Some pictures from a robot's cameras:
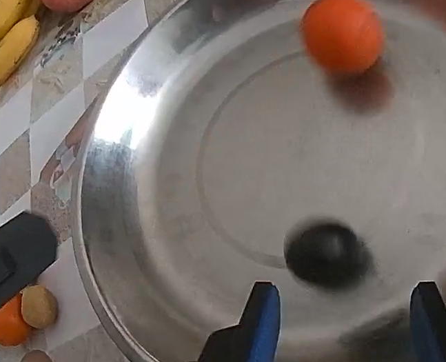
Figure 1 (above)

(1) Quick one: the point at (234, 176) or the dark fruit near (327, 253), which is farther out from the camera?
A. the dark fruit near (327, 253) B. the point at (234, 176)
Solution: B.
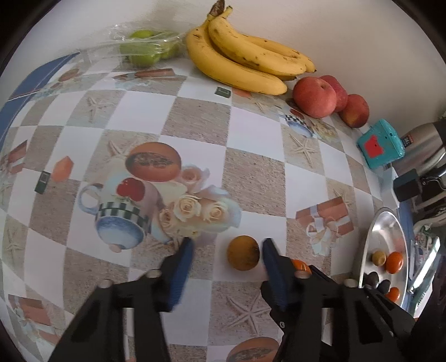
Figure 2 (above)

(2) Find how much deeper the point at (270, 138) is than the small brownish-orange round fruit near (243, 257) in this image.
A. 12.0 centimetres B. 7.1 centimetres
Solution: B.
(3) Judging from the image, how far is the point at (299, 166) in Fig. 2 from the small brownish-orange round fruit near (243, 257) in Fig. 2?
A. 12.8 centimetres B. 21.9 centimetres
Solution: A.
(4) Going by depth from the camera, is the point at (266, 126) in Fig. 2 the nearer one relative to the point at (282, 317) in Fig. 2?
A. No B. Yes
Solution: A.
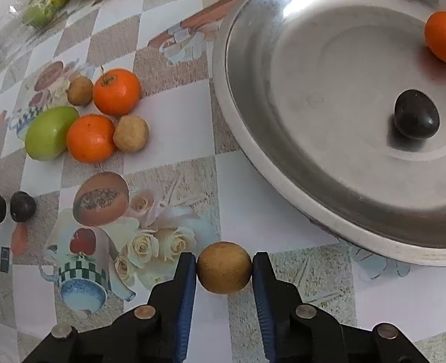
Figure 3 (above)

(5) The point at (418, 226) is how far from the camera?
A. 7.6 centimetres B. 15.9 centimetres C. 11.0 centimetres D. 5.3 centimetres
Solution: C.
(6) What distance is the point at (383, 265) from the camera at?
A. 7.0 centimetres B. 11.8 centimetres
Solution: B.
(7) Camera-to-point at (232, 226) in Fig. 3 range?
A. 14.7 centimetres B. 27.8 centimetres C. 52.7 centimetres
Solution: A.
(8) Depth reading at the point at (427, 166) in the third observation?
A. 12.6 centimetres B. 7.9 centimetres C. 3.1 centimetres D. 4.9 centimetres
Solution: A.
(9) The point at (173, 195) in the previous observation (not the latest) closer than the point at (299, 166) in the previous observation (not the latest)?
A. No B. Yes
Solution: B.
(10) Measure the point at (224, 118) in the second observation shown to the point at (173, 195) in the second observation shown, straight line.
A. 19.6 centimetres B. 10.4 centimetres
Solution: B.
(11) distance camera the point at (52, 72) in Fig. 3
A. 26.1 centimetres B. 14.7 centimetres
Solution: A.
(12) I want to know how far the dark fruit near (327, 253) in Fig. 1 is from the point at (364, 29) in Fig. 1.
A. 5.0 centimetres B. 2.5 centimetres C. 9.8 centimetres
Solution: C.
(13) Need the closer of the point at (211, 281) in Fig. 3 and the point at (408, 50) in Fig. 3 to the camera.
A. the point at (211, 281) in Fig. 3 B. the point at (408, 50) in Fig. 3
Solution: A.
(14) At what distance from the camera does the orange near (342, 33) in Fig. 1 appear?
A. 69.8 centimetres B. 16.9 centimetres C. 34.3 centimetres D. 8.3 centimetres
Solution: B.
